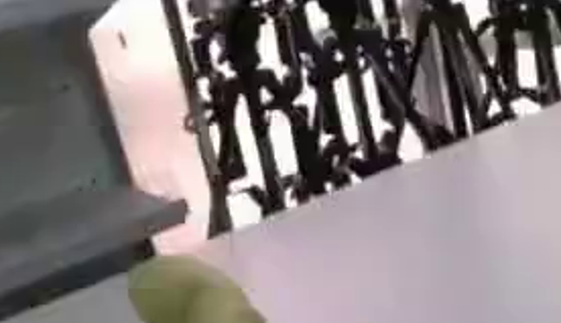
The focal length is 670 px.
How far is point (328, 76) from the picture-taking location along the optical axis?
1.324 m

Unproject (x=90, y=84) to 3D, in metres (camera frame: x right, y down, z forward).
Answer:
(-0.386, -0.156, 1.338)

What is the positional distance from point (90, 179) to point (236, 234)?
0.806m

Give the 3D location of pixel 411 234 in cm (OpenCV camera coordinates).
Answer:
(9.6, 5.6, 51.6)

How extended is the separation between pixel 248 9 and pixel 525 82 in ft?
2.678

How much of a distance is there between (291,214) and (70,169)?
0.806m

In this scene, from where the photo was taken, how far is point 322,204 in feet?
2.124

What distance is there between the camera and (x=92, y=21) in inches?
47.47

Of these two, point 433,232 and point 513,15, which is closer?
point 433,232

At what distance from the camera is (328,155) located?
1.362 metres

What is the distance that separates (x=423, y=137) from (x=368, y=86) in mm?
169

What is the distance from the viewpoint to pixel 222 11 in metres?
1.259

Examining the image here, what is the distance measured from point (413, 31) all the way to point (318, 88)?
0.427 metres

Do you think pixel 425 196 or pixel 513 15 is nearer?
pixel 425 196

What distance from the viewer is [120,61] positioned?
55.52 inches

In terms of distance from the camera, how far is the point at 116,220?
1044 mm

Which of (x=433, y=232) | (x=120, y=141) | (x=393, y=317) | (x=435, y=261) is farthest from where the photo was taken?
(x=120, y=141)

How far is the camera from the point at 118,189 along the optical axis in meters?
1.252

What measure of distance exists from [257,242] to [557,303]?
10.53 inches

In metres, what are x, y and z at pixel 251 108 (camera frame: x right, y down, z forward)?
(-0.059, -0.097, 1.279)

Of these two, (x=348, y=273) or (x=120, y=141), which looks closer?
(x=348, y=273)

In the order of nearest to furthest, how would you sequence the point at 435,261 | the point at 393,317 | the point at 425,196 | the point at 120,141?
1. the point at 393,317
2. the point at 435,261
3. the point at 425,196
4. the point at 120,141

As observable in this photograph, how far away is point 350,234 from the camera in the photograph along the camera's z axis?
0.546 metres
